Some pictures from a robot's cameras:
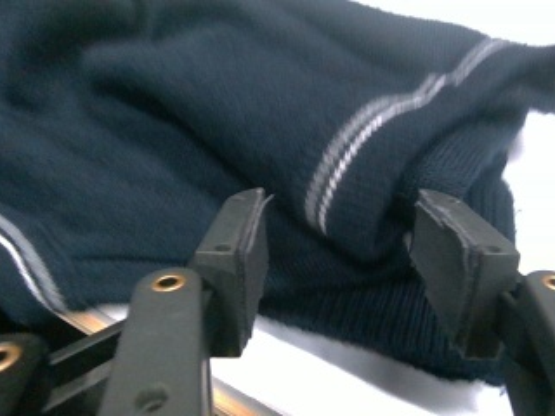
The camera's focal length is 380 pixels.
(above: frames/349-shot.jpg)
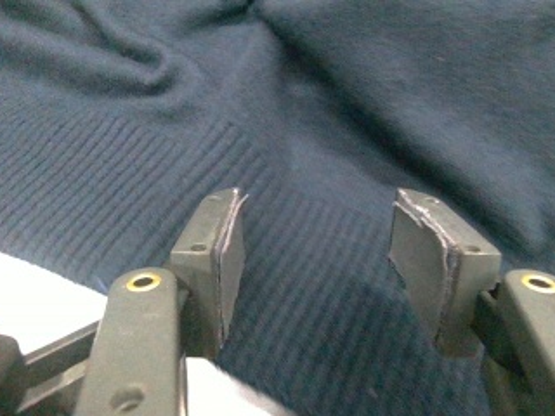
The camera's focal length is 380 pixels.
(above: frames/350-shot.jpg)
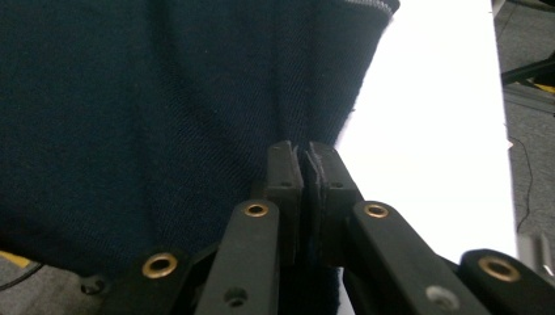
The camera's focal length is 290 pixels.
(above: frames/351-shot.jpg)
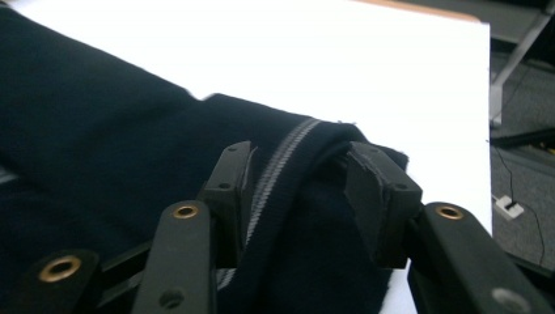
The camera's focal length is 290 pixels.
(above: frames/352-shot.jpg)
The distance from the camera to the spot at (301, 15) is 39.0 cm.
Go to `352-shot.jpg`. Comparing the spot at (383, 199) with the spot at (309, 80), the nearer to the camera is the spot at (383, 199).
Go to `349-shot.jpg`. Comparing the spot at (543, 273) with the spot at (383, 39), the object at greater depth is the spot at (383, 39).
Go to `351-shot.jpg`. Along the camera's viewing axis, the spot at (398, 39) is 19.3 cm out.
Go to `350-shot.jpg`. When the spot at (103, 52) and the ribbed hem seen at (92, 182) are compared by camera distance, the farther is the spot at (103, 52).
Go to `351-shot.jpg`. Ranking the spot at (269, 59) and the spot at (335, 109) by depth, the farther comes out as the spot at (269, 59).
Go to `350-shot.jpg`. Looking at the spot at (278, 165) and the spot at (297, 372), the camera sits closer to the spot at (297, 372).
